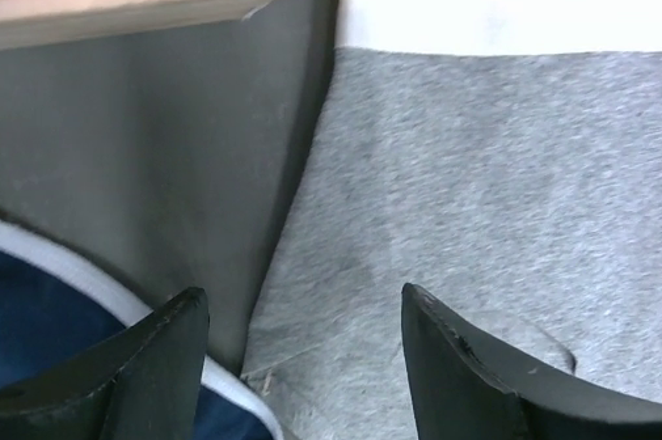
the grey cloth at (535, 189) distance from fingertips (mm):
90
